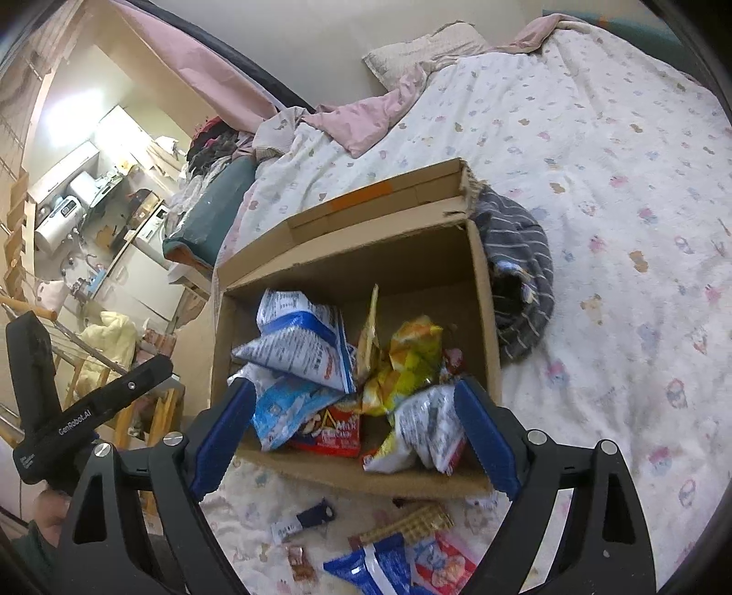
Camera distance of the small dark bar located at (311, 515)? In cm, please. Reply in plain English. 23.1 cm from the camera.
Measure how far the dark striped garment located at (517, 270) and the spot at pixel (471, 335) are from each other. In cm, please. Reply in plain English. Just about 7.6 cm.
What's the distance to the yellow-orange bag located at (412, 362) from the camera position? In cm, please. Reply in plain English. That's 20.8 cm.
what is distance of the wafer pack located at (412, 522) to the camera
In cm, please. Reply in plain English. Its depth is about 18.9 cm.
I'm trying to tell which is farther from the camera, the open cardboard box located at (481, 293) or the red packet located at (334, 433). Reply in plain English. The red packet, it's more distant.
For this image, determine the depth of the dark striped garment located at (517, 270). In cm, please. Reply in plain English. 21.3 cm, roughly.
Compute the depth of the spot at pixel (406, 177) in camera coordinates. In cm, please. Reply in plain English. Close to 34.4 cm.
